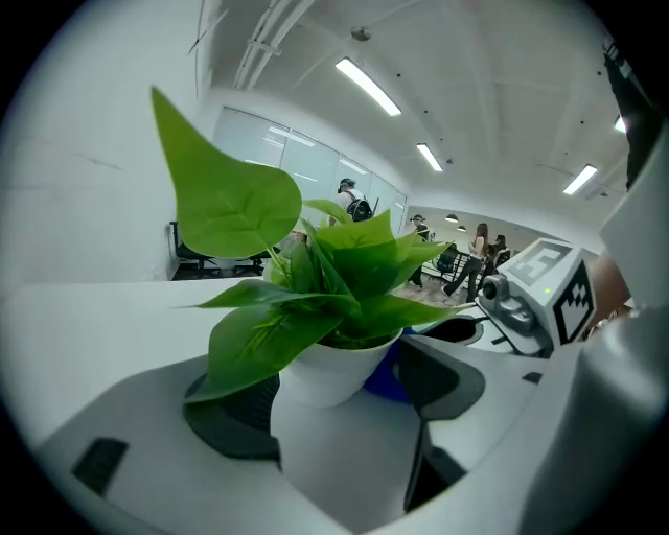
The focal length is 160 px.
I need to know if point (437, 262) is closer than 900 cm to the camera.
Yes
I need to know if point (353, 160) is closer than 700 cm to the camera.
Yes
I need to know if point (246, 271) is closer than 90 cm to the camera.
No
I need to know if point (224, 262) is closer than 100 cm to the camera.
No
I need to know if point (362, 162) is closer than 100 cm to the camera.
No
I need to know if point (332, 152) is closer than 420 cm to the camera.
Yes
